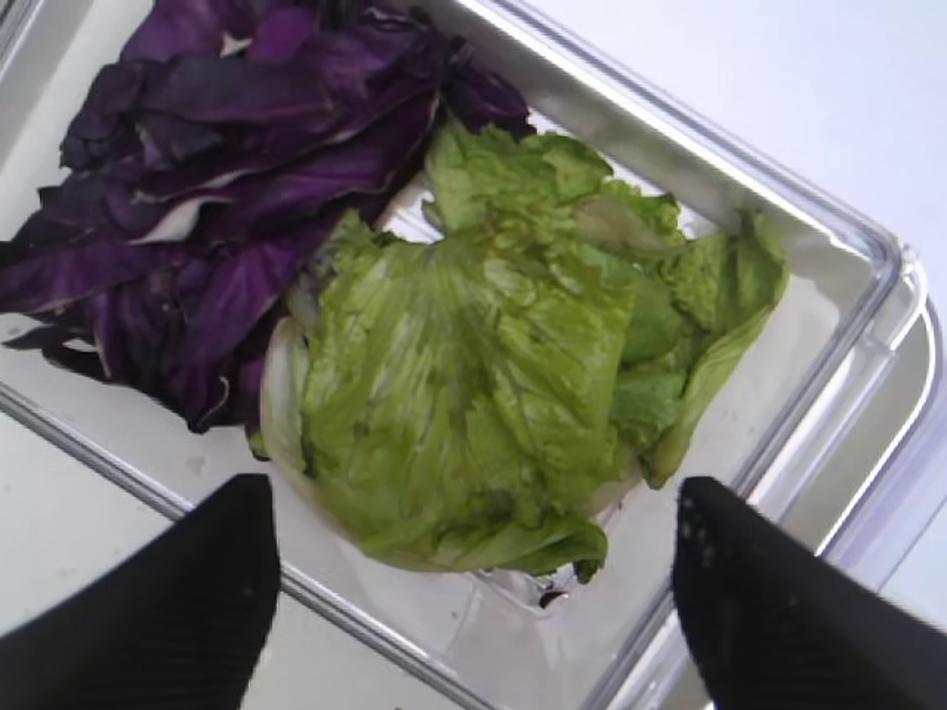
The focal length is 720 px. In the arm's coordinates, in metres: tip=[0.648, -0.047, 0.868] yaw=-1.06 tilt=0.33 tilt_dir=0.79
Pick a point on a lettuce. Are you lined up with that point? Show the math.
Lettuce: pixel (489, 385)
Where the gripper would land: (497, 448)
Gap right in the image ≈ -0.001 m
Gap up in the image ≈ 0.016 m
Image right, in the arm's axes = (cos(yaw), sin(yaw)) = (cos(-1.06), sin(-1.06)) = (0.489, -0.872)
Image up, in the arm's axes = (-sin(yaw), cos(yaw)) = (0.872, 0.489)
Move = gap right × image right + gap up × image up = -0.001 × (0.489, -0.872) + 0.016 × (0.872, 0.489) = (0.013, 0.009) m
Goal = tip + move = (0.648, -0.047) + (0.013, 0.009) = (0.661, -0.038) m
Distance to move = √(0.013² + 0.009²) = 0.016 m
Lined up (within 0.02 m)? 0.016 < 0.02, so yes
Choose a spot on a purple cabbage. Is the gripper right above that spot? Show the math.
Purple cabbage: pixel (224, 176)
Where the gripper would land: (497, 448)
Gap right in the image ≈ -0.067 m
Gap up in the image ≈ 0.066 m
Image right, in the arm's axes = (cos(yaw), sin(yaw)) = (cos(-1.06), sin(-1.06)) = (0.489, -0.872)
Image up, in the arm's axes = (-sin(yaw), cos(yaw)) = (0.872, 0.489)
Move = gap right × image right + gap up × image up = -0.067 × (0.489, -0.872) + 0.066 × (0.872, 0.489) = (0.025, 0.091) m
Goal = tip + move = (0.648, -0.047) + (0.025, 0.091) = (0.673, 0.044) m
Distance to move = √(0.025² + 0.091²) = 0.094 m
Lined up (within 0.02 m)? 0.094 ≥ 0.02, so no
